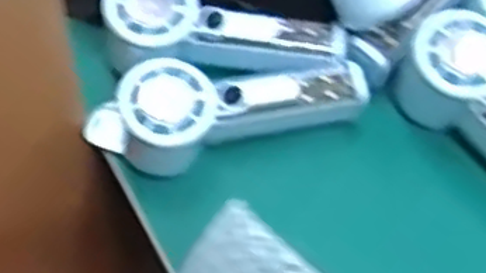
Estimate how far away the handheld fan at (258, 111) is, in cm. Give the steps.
Opposite edges: (116, 104), (367, 104)
Actual span ≈ 16.0 cm
Span in pixels = 367 - 116 = 251 px
Focal length ≈ 790 px
Distance from the camera = focal length * actual span / span in pixels = 790 * 16.0 / 251 = 50.4 cm
